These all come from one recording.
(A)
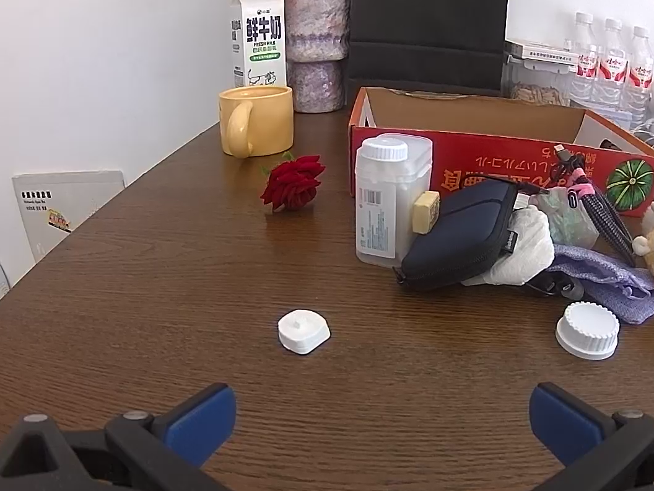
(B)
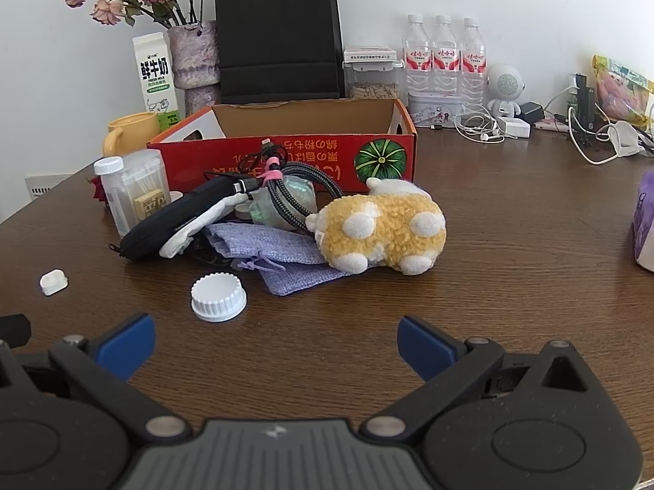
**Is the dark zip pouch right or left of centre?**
Left.

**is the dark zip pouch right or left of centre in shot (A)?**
Right.

